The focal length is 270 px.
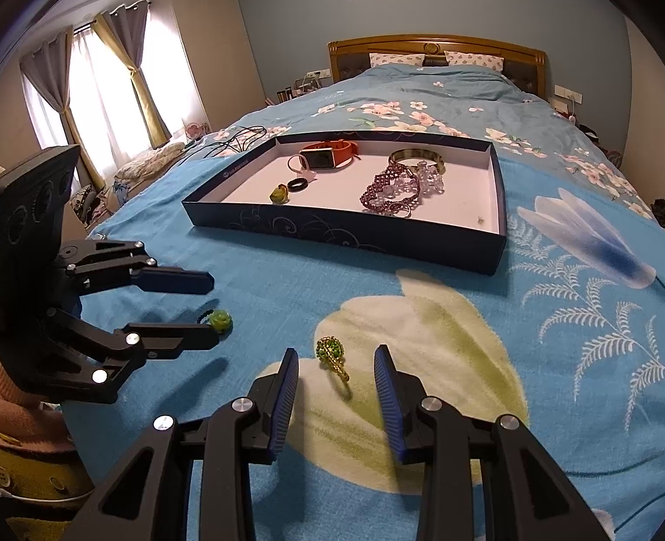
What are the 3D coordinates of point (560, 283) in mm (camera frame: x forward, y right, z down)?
(132, 155, 5)

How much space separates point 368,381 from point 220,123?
109.82 inches

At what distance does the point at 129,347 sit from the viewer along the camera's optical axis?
0.097 metres

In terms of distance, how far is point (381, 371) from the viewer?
10.3cm

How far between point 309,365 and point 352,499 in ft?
0.235

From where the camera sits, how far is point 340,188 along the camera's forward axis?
0.256m

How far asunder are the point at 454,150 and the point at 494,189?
90 millimetres

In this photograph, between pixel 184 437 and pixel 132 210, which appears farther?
pixel 132 210

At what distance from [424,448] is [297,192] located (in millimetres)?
254

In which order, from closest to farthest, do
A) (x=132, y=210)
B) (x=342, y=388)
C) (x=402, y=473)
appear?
(x=402, y=473)
(x=342, y=388)
(x=132, y=210)

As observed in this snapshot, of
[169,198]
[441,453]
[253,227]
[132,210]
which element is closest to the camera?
[441,453]

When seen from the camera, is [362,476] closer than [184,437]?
No

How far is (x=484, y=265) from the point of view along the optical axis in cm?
14.6

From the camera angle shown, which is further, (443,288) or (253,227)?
(253,227)

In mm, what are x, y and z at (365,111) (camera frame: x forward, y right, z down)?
(632, 89, -436)

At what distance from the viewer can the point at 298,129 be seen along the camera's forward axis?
63.1 centimetres

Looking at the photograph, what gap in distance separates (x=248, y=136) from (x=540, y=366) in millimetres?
1131

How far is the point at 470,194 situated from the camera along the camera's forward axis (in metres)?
0.217

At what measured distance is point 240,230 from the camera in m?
0.238

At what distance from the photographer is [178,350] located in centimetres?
11.9

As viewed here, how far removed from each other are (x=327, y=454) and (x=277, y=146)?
1.269ft

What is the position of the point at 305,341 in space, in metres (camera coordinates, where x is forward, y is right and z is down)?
(0.142, -0.015, 0.039)

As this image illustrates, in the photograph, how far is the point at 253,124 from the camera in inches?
42.12
